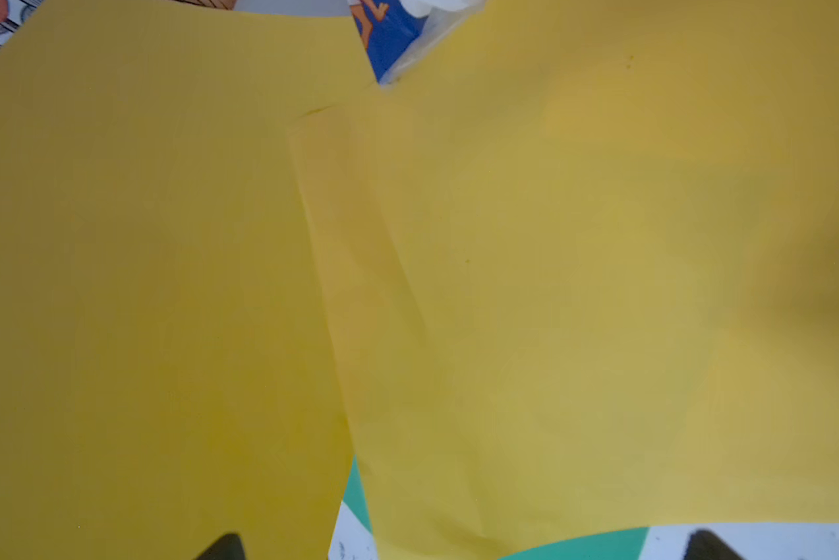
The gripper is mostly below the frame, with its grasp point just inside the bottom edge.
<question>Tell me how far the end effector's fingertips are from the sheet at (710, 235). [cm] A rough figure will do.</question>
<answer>11cm.</answer>
